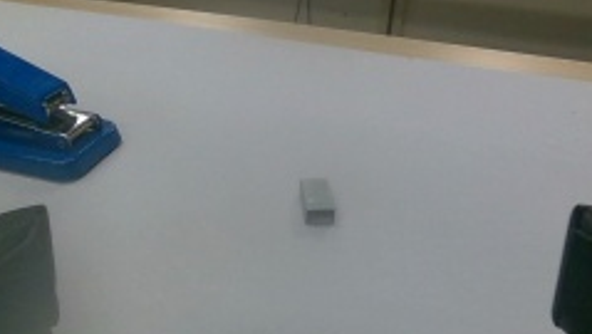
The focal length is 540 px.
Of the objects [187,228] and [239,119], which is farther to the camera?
[239,119]

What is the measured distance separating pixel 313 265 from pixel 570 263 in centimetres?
13.0

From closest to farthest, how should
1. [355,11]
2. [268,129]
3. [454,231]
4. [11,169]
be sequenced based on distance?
1. [454,231]
2. [11,169]
3. [268,129]
4. [355,11]

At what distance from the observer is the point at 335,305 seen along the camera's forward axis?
19.6 cm

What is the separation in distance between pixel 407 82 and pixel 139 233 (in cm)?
21.3

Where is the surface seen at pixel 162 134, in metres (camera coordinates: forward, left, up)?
(0.295, 0.074, 0.018)

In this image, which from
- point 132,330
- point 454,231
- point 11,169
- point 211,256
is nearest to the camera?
point 132,330

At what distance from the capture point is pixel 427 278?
0.689ft

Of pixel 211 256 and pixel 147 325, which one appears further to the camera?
pixel 211 256

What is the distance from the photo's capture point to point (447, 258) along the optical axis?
0.723ft

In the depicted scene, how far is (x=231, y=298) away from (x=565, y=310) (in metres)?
0.127

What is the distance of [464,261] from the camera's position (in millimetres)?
219

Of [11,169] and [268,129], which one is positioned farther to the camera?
[268,129]

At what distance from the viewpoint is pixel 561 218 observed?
24.5 cm

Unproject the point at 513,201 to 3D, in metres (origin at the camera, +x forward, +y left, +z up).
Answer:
(0.255, -0.100, -0.016)

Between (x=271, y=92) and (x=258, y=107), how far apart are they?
2.2 cm

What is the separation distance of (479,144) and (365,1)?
1256 mm

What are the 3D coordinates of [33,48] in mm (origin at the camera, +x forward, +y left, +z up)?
(396, 199, 90)

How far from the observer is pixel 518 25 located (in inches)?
56.38

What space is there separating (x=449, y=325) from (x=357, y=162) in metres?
0.108

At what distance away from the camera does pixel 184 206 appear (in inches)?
9.47

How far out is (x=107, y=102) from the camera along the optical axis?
0.325 meters

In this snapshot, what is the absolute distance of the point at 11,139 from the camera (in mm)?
261
